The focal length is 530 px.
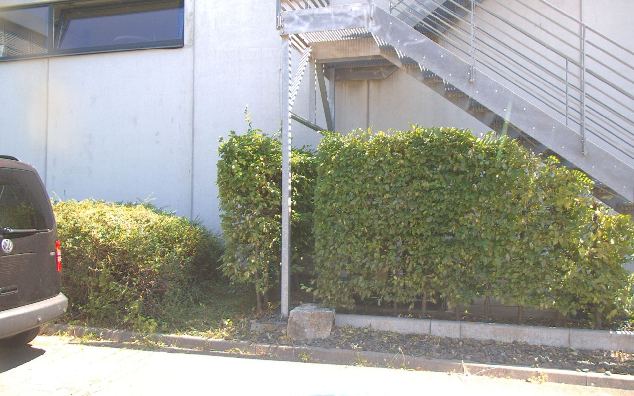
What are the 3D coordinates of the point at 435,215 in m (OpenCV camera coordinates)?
(1.12, 0.19, 5.27)

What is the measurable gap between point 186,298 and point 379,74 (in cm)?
402

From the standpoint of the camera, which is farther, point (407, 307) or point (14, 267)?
point (407, 307)

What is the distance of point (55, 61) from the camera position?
9.33 metres

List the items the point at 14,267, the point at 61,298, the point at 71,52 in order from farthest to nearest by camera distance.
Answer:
the point at 71,52 > the point at 61,298 > the point at 14,267

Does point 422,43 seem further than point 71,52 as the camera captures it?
No

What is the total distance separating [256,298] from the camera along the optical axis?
20.9 ft

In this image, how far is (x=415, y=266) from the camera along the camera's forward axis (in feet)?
18.4

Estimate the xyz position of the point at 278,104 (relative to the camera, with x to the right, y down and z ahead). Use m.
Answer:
(-0.67, -1.31, 8.18)

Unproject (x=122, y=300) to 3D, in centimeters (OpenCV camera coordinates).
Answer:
(-223, 112, 593)

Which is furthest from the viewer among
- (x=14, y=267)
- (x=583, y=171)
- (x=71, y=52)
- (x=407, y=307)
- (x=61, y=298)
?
(x=71, y=52)

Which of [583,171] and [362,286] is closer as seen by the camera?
[583,171]

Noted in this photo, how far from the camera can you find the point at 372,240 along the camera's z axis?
5528 millimetres

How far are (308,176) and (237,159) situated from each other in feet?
3.81

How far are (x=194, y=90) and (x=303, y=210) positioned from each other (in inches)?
130

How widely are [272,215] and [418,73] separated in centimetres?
240

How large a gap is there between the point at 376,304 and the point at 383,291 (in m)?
0.72

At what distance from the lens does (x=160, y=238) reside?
6.25m

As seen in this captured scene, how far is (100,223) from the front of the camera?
20.1 feet

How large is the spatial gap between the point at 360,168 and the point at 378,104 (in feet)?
8.39

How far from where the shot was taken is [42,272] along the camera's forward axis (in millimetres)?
4899

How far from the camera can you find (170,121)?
8731 mm

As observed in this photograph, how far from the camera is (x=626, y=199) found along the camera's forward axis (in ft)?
17.3
